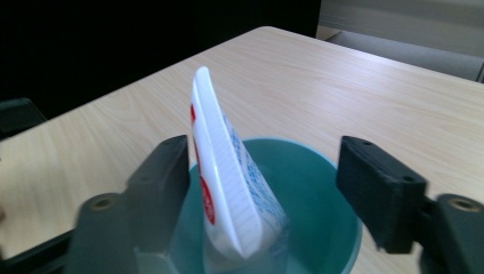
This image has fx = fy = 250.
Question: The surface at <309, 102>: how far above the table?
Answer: Approx. 0 mm.

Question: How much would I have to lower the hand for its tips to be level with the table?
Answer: Approx. 115 mm.

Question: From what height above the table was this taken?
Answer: Approx. 197 mm.

